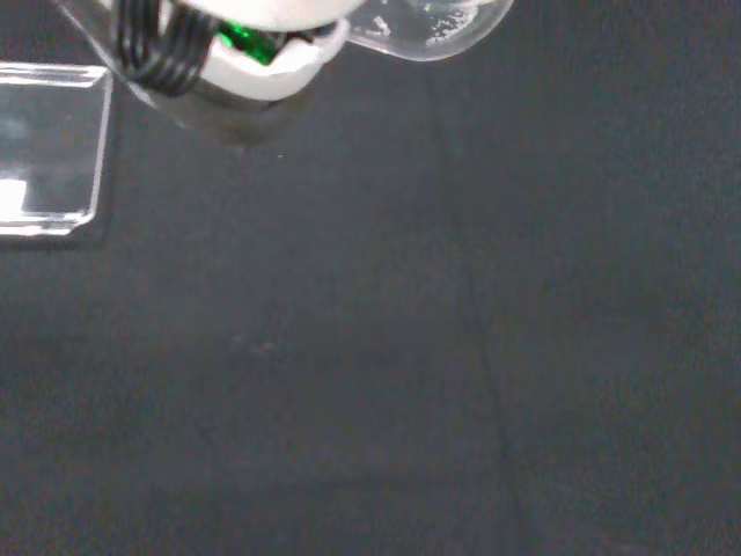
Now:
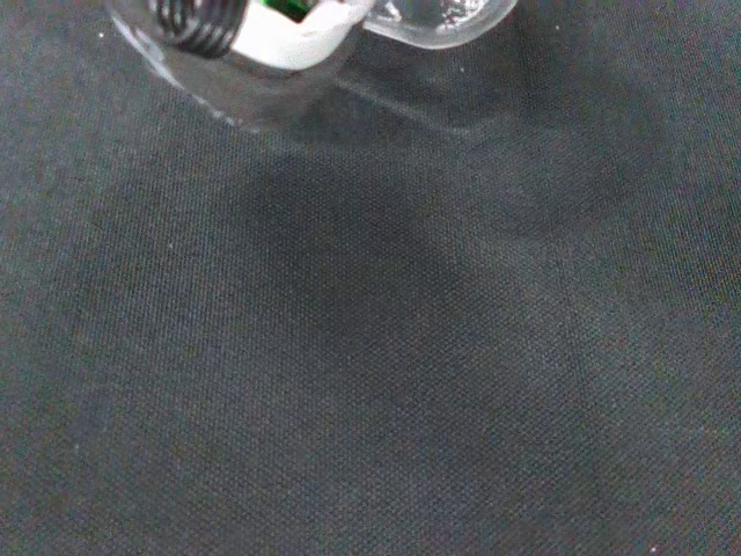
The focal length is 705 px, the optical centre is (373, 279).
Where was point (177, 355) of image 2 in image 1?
[331, 271]
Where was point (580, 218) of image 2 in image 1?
[473, 221]
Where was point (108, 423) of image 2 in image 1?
[311, 292]
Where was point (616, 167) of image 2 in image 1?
[486, 202]
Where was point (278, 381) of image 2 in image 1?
[367, 279]
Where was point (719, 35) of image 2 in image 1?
[529, 147]
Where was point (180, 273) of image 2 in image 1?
[326, 243]
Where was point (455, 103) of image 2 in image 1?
[422, 178]
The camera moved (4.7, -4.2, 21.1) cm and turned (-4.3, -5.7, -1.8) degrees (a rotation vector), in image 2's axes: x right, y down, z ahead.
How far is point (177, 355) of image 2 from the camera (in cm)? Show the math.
Same point in image 1: (331, 271)
Lens distortion: small
Without the rotation = (331, 271) rotated by (4.3, 5.7, 1.8) degrees = (402, 218)
Disparity in x = 402 − 177 = 225 px
Pixels from centre = 402 − 373 = 29 px
Depth = (focal length × move right − pixels from centre × move ahead) / disparity = (705 × 4.7 − 29 × 21.1) / 225 = (3313.5 − 611.9) / 225 = 2701.6 / 225 = 12.0 cm
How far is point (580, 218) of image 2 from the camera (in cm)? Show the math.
Same point in image 1: (473, 221)
Lens distortion: small
Without the rotation = (473, 221) rotated by (4.3, 5.7, 1.8) degrees = (550, 170)
Disparity in y = 170 − 218 = -48 px
Pixels from centre = 170 − 279 = -109 px
Depth = (focal length × move down − pixels from centre × move ahead) / disparity = (705 × (-4.2) − (-109) × 21.1) / (-48) = (-2961 − (-2299.9)) / (-48) = -661.1 / (-48) = 13.8 cm
